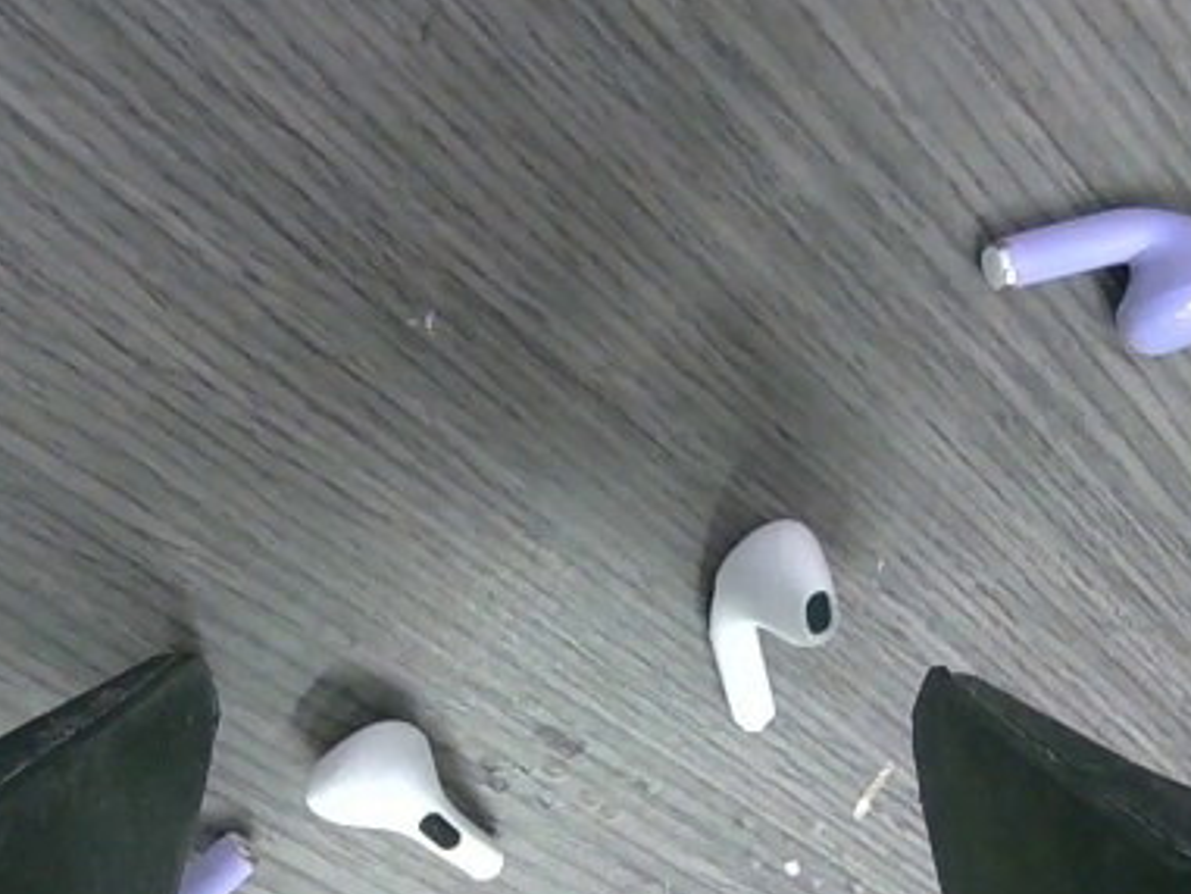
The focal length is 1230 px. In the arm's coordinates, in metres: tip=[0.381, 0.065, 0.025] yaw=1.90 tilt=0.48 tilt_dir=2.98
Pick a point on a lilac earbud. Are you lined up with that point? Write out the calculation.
Lilac earbud: pixel (1189, 273)
Spot straight below the gripper: (540, 644)
Gap right in the image ≈ 0.074 m
Gap up in the image ≈ 0.048 m
Image right, in the arm's axes = (cos(yaw), sin(yaw)) = (cos(1.90), sin(1.90)) = (-0.323, 0.946)
Image up, in the arm's axes = (-sin(yaw), cos(yaw)) = (-0.946, -0.323)
Move = gap right · image right + gap up · image up = 0.074 · (-0.323, 0.946) + 0.048 · (-0.946, -0.323) = (-0.069, 0.054) m
Target = tip + move = (0.381, 0.065) + (-0.069, 0.054) = (0.312, 0.119) m
Distance to move = √((-0.069)² + 0.054²) = 0.088 m
Lined up (within 0.02 m)? 0.088 ≥ 0.02, so no
